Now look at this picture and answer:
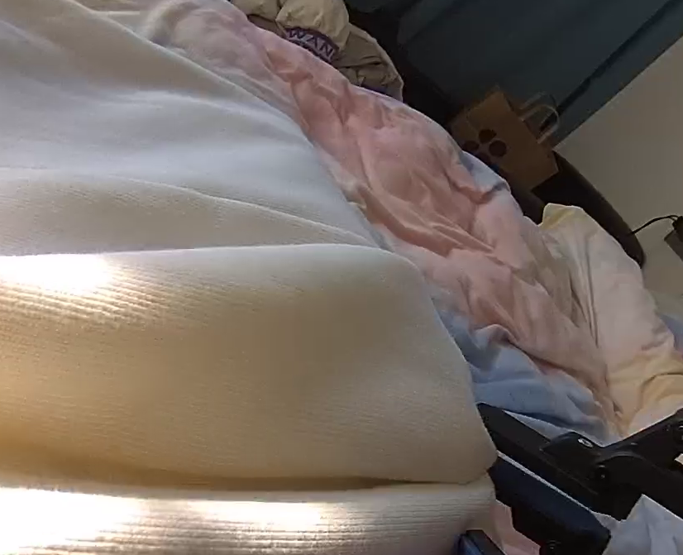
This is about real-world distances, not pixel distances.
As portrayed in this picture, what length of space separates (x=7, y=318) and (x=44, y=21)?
0.650 ft

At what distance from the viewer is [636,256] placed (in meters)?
1.635

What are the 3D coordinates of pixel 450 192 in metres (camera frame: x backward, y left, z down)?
(-0.606, -0.107, -0.087)

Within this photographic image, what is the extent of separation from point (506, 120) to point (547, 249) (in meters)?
1.036

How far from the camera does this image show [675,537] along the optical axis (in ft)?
1.589

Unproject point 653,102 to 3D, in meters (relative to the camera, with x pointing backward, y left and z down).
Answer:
(-1.842, -1.036, -0.636)

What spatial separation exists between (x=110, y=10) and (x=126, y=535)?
16.92 inches

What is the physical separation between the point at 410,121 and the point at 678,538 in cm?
51.4

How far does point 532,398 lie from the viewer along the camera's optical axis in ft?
1.444

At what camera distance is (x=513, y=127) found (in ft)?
5.482

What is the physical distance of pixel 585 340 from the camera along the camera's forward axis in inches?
27.94

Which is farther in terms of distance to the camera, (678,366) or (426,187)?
(678,366)

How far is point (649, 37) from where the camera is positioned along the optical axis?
183.3 centimetres

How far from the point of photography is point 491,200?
2.306 ft

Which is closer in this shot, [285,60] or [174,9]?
[174,9]

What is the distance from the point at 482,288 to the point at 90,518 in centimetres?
45.8

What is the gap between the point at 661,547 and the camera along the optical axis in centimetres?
45.2

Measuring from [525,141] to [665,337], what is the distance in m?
1.044

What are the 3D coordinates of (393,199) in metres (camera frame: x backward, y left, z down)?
(-0.528, -0.044, -0.068)

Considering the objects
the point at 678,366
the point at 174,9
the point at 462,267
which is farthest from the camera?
the point at 678,366

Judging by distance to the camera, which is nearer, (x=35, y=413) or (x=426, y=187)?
(x=35, y=413)

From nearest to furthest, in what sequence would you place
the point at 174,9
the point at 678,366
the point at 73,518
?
the point at 73,518, the point at 174,9, the point at 678,366

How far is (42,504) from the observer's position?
0.245ft
